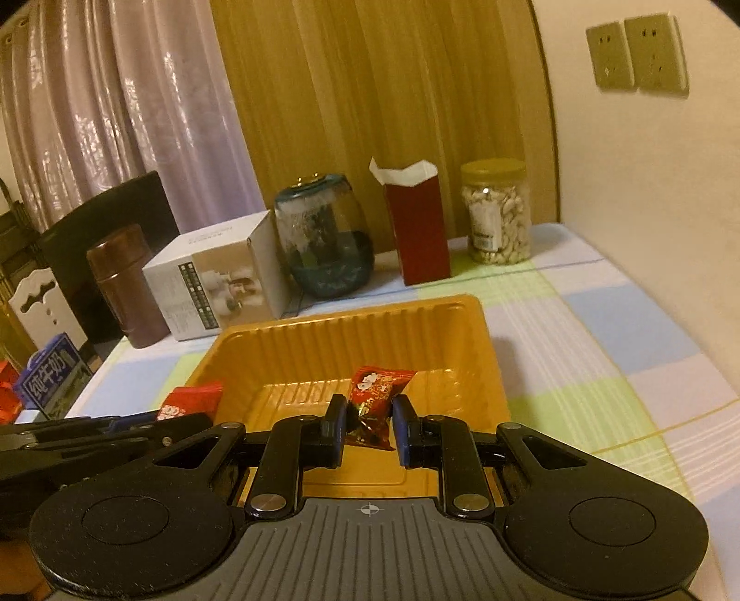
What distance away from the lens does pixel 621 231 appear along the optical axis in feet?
1.205

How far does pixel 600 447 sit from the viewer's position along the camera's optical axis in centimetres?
20.7

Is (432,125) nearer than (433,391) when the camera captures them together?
No

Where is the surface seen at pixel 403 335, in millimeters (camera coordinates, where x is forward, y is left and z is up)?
(318, -32, -15)

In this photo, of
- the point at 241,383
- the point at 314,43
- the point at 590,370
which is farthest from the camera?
the point at 314,43

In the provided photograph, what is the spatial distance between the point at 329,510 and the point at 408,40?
56.5cm

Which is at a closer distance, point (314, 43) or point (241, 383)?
point (241, 383)

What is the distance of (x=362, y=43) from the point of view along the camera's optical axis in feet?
1.293

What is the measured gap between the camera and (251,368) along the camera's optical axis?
0.359 meters

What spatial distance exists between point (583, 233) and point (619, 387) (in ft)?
1.083

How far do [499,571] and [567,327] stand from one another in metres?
0.347

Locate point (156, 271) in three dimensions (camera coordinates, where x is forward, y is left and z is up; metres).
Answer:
(0.424, 0.302, 0.069)

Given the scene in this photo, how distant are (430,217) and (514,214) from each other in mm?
121

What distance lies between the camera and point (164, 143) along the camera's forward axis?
118.8 centimetres

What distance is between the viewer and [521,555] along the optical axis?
0.137ft

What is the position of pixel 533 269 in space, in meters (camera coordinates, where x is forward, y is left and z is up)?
(0.436, -0.226, 0.069)

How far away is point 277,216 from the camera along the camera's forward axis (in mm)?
446

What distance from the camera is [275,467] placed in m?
0.069

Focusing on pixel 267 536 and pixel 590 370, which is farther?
pixel 590 370

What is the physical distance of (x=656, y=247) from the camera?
0.977 feet

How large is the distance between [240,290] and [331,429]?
38.8 centimetres

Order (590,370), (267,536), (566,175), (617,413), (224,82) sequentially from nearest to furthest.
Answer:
(267,536) → (617,413) → (590,370) → (566,175) → (224,82)

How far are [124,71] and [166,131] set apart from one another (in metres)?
0.405
